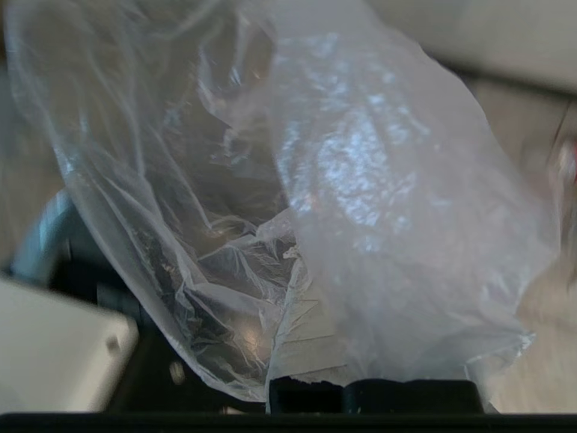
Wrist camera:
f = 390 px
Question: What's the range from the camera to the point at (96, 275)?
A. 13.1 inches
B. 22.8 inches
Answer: B

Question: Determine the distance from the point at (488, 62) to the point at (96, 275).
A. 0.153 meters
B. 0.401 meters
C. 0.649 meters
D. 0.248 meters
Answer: C

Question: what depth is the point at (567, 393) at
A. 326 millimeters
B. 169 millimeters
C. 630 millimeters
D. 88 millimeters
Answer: C

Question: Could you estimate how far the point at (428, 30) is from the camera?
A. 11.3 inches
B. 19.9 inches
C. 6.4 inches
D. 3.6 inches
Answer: B

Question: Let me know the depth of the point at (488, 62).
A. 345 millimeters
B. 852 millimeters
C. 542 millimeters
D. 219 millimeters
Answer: C

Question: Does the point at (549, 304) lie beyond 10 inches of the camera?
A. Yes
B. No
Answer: A

